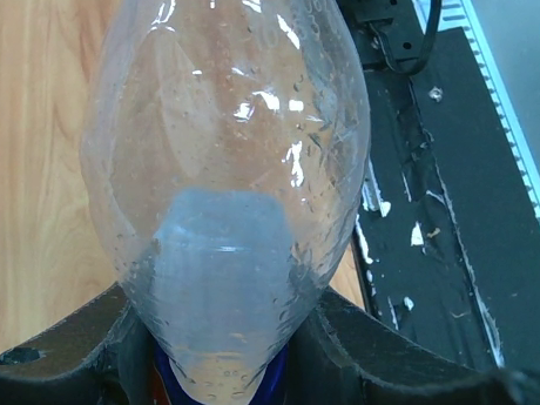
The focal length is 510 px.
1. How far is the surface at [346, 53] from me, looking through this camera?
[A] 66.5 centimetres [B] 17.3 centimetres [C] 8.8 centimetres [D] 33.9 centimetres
[C]
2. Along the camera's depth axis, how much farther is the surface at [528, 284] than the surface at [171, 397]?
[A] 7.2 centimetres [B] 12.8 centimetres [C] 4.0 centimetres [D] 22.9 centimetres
[D]
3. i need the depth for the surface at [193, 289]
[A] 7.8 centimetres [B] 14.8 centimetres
[A]
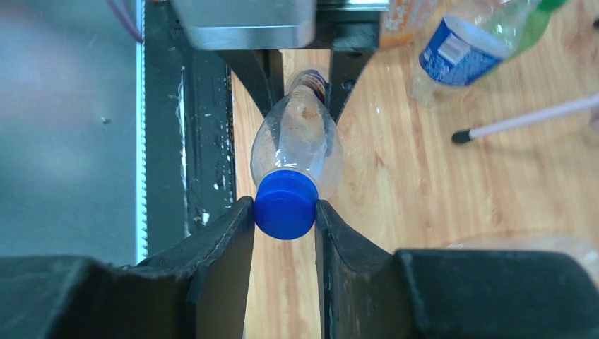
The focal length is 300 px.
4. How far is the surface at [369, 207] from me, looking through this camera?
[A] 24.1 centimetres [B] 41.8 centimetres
[B]
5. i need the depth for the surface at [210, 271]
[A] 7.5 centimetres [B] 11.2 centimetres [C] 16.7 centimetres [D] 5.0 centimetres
[A]
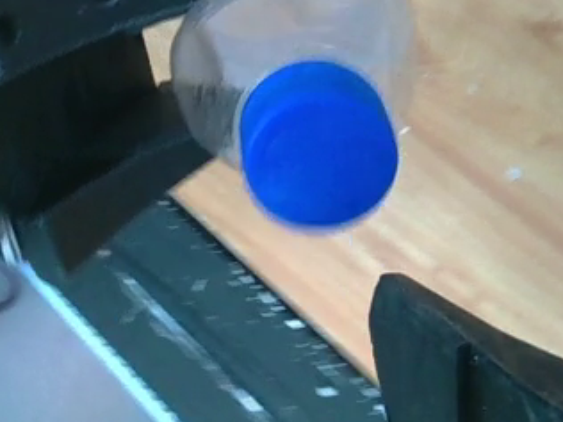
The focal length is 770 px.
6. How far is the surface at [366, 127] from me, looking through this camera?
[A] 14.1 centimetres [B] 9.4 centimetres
[A]
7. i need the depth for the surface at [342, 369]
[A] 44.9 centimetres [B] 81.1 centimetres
[A]
